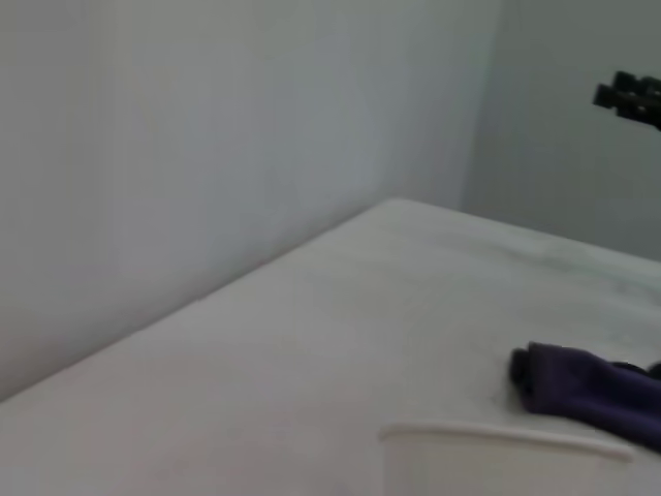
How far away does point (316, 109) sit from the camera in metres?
0.654

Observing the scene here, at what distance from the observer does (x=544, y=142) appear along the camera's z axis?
110.3 cm

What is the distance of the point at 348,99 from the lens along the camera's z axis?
2.322 feet

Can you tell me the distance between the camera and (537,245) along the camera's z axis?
75.7cm

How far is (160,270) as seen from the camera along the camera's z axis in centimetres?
51.3

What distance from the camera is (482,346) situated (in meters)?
0.515

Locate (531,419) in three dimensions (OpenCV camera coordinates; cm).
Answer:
(14.0, 11.3, 42.7)

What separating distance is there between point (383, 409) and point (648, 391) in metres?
0.183

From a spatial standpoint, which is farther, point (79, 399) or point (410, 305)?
point (410, 305)

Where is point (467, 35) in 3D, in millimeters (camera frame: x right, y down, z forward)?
(222, -333, 979)

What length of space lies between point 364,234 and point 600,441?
1.308ft

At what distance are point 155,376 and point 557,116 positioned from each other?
88.2 cm

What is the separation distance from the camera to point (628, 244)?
1080 millimetres

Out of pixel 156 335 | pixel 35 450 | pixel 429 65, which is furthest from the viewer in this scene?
pixel 429 65

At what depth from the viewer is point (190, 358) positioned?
0.458m

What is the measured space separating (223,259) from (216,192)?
70 mm

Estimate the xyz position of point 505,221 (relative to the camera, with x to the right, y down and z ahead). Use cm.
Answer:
(34.1, -5.5, 118.5)

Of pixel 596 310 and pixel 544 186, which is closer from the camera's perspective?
pixel 596 310

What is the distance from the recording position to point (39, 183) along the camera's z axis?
0.390 meters

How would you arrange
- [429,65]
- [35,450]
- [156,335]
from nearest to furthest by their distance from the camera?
[35,450] < [156,335] < [429,65]

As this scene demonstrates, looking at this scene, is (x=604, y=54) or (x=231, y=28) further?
(x=604, y=54)

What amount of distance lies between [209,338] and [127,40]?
221mm

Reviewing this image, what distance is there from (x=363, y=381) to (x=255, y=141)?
248mm
